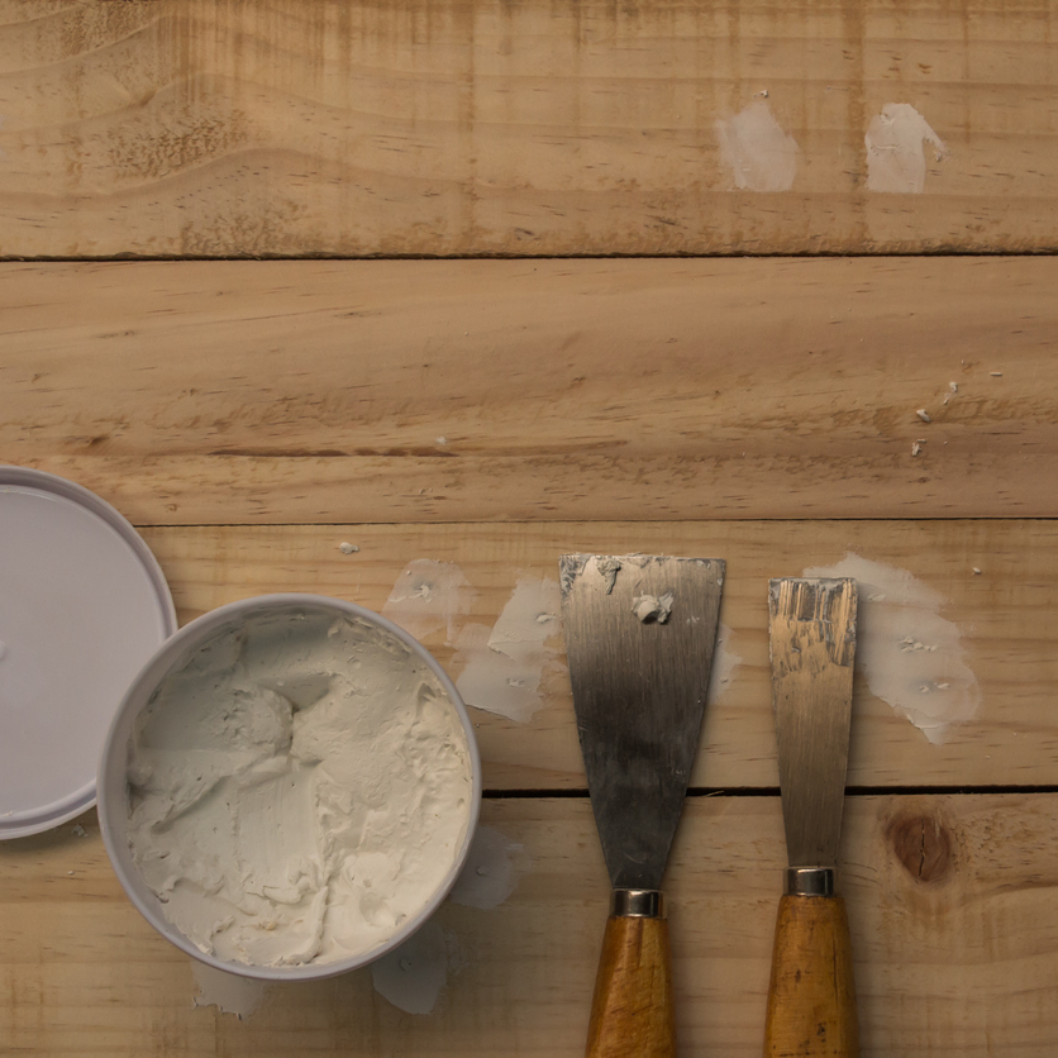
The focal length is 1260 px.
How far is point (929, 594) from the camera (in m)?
0.402
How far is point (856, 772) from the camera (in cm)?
39.7
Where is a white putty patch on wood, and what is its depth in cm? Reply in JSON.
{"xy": [909, 648], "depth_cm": 40.1}
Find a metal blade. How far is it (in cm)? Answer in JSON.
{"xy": [639, 692], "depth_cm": 39.2}
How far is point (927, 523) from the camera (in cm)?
40.4
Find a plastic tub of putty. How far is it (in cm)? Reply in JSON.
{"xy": [290, 789], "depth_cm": 37.7}
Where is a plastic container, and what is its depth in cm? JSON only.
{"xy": [122, 795], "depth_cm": 35.5}
